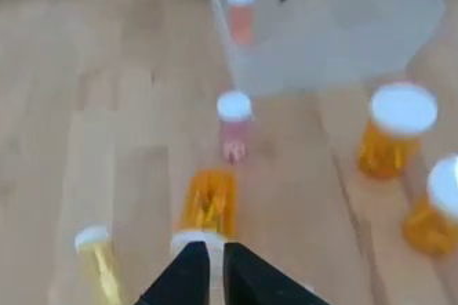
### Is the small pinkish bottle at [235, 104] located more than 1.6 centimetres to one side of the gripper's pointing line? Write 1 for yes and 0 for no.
1

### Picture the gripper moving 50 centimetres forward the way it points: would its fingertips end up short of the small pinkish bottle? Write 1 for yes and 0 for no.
0

